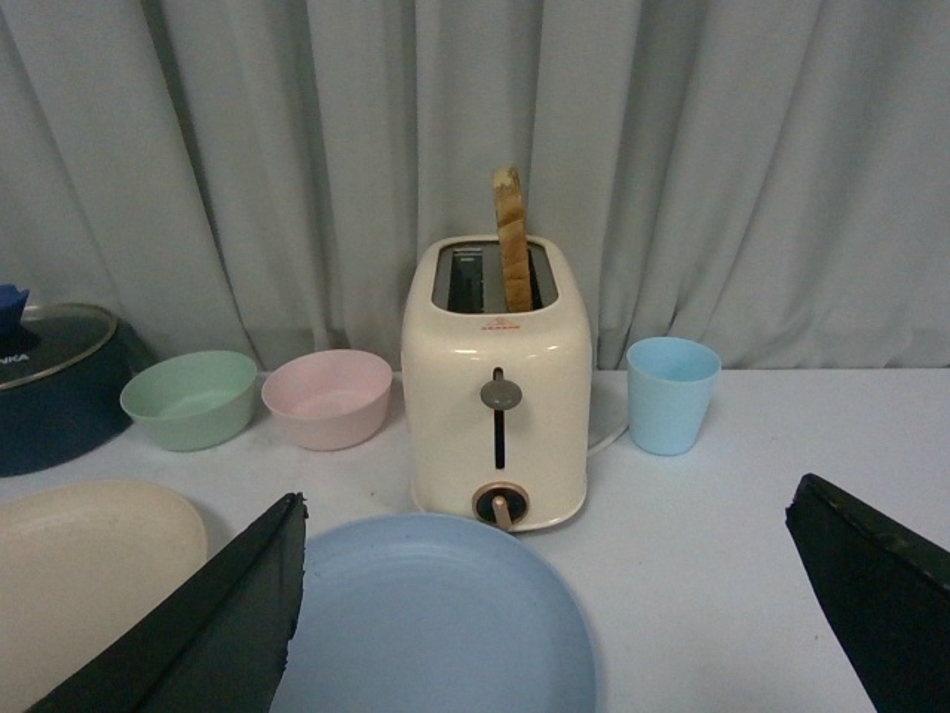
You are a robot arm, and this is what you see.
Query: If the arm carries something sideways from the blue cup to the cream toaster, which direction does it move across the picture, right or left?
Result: left
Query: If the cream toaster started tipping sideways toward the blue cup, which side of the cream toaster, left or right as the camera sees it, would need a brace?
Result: right
